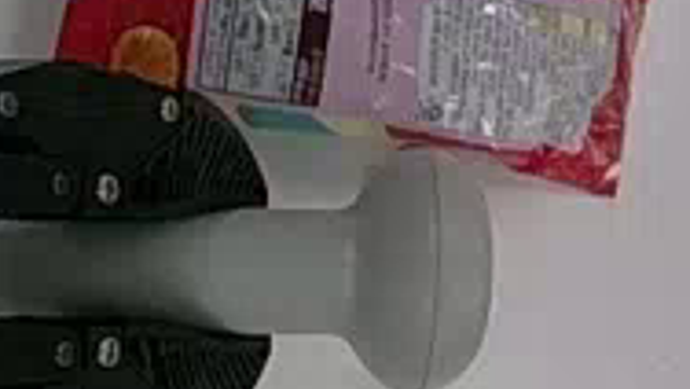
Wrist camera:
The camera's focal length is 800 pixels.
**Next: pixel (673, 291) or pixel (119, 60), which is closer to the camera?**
pixel (119, 60)

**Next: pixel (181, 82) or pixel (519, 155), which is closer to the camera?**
pixel (181, 82)

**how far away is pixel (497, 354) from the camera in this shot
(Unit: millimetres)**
roughly 339mm

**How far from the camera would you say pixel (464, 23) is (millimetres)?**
roughly 302mm

